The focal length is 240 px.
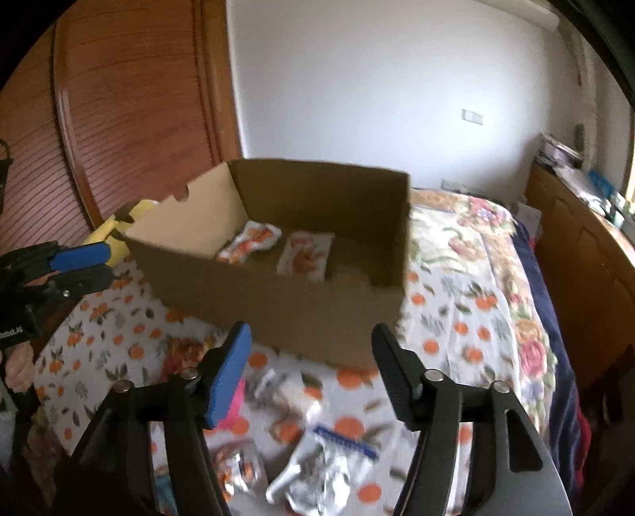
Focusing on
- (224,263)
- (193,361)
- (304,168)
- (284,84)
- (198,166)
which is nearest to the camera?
(224,263)

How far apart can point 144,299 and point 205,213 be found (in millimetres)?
168

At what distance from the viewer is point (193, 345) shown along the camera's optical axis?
24.1cm

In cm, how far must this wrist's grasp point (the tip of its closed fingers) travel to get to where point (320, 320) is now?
5.5

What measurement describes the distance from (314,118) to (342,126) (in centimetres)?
23.7

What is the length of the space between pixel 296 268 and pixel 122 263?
365 mm

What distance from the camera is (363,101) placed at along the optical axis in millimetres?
1516

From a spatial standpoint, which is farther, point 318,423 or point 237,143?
point 237,143

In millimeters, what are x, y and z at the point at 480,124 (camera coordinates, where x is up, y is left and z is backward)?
(1027, -1255, -1268)

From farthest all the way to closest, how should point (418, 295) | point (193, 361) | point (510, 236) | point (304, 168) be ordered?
point (510, 236) > point (304, 168) > point (418, 295) > point (193, 361)

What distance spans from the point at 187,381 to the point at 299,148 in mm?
2154

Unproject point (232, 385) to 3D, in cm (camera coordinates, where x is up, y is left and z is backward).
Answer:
(-4.7, 3.0, -8.1)

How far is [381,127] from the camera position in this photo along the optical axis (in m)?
1.61

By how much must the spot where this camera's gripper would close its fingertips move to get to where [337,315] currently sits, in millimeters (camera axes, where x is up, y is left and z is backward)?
(-1, -18, -42)

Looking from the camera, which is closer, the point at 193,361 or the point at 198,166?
the point at 193,361

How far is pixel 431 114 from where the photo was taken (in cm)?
139.4

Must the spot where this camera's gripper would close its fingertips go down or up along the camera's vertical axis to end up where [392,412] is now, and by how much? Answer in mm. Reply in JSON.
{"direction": "down", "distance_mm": 104}

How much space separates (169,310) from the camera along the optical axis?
0.30m

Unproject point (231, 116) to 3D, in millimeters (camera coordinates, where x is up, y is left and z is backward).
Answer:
(1262, 691, -1752)

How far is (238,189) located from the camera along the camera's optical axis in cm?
41.9

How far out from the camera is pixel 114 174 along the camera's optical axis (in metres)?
0.60

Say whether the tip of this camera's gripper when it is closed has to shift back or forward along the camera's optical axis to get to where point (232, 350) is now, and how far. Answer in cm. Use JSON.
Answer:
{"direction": "back", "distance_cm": 3.9}

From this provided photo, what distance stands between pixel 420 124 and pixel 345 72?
68.8 cm

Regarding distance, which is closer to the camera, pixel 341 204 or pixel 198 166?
pixel 341 204

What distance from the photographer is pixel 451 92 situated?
1.22m

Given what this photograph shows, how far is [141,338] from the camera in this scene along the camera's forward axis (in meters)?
0.26

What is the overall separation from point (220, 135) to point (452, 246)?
1179 mm
